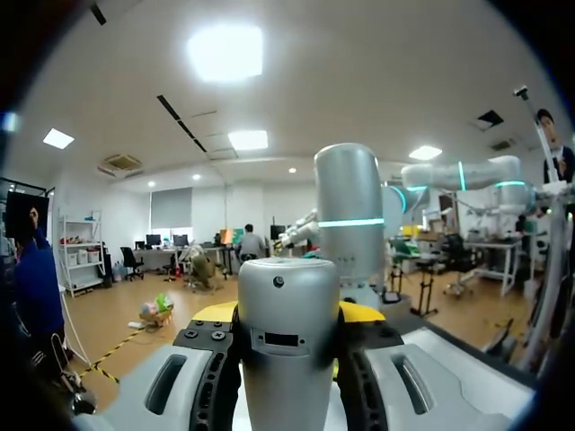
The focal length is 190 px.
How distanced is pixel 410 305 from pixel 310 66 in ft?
8.71

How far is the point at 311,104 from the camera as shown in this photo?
2.04 meters

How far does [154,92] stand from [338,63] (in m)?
1.91

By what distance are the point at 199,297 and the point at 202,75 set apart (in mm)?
3215

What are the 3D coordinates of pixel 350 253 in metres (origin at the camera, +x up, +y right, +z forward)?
(-0.041, 0.076, 0.236)

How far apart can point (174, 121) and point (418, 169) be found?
2.71 meters

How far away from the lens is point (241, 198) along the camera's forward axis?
488.9cm

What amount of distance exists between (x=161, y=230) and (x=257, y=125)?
13.751ft

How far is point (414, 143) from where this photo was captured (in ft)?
9.47

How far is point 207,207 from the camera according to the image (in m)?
4.81

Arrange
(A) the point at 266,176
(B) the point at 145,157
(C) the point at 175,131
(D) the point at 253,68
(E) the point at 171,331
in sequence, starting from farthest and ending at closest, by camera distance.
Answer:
(A) the point at 266,176 → (B) the point at 145,157 → (C) the point at 175,131 → (E) the point at 171,331 → (D) the point at 253,68

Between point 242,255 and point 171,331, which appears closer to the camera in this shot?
point 171,331

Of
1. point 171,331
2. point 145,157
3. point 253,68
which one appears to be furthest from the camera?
point 145,157

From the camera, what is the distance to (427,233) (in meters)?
3.51

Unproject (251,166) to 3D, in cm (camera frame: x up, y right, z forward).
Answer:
(120.8, -88.6, 393.6)

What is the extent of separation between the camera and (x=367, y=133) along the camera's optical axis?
2775 millimetres

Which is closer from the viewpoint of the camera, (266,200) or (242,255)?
(242,255)

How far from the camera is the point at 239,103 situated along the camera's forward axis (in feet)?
6.26

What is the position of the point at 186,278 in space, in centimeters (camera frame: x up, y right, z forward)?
(-133.4, -249.0, 386.0)

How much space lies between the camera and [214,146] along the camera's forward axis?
9.776 ft

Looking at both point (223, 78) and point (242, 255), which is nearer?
point (223, 78)

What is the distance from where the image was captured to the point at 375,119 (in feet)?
7.61

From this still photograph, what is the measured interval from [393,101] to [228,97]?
2.01m
